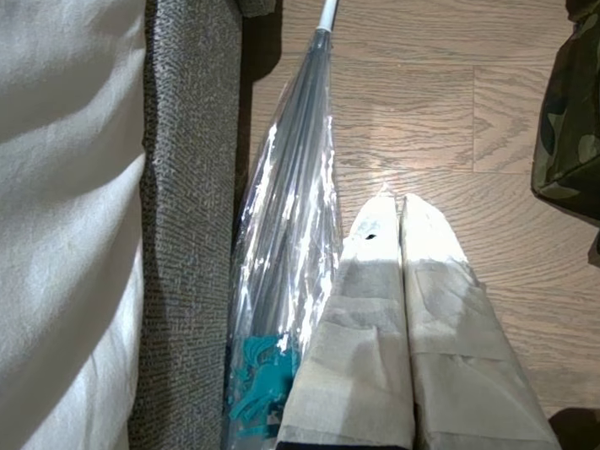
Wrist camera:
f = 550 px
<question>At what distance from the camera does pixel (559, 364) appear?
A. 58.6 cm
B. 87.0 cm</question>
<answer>A. 58.6 cm</answer>
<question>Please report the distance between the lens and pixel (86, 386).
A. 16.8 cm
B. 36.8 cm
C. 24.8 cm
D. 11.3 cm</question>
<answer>C. 24.8 cm</answer>
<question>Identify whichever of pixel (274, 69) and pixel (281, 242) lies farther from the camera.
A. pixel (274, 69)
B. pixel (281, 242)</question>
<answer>A. pixel (274, 69)</answer>
